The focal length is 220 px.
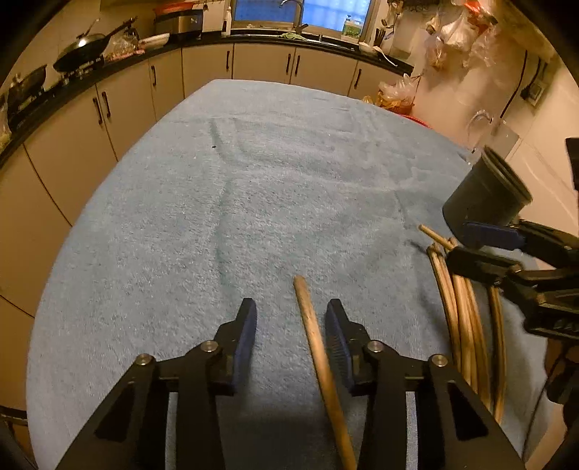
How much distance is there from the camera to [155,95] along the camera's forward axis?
0.838 metres

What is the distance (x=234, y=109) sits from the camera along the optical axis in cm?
27.1

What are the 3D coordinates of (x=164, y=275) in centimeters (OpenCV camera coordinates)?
(-8.2, 1.8, 13.0)

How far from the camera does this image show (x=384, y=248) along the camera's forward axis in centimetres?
17.2

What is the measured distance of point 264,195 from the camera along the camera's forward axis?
0.594 feet

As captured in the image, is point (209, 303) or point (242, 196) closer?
point (209, 303)

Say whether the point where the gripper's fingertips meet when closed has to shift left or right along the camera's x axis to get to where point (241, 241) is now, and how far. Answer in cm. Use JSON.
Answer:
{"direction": "left", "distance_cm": 3.3}

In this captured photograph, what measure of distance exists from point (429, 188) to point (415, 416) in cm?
25.9

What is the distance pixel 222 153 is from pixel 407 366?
22.9cm

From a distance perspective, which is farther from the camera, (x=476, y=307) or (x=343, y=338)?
(x=476, y=307)

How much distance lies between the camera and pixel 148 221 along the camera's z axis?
0.150 metres

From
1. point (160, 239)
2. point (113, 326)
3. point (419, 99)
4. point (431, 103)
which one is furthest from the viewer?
point (419, 99)

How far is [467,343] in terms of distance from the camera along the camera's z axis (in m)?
0.126

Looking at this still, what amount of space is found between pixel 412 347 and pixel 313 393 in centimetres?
7.8

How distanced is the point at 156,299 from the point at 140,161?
0.527 ft

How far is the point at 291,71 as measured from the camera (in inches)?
40.08

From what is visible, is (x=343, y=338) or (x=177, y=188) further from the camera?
(x=177, y=188)

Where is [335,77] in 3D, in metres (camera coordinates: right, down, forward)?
(0.277, -1.023, 1.024)

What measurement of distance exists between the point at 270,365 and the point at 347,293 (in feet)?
0.227

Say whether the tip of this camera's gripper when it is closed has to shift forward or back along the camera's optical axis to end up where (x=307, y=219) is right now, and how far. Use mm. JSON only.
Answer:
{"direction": "forward", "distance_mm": 44}

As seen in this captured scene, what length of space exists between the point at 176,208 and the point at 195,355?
128mm

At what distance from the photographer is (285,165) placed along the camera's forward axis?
20.9 cm

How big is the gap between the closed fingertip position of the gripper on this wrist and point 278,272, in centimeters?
2.5

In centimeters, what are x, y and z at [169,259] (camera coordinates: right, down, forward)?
(-8.2, 0.8, 13.7)

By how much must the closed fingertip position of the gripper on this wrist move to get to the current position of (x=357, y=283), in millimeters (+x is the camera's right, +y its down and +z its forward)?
(48, -10, 20)

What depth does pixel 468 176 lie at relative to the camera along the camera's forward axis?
177mm

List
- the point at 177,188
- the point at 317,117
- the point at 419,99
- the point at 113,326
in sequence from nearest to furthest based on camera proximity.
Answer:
the point at 113,326 → the point at 177,188 → the point at 317,117 → the point at 419,99
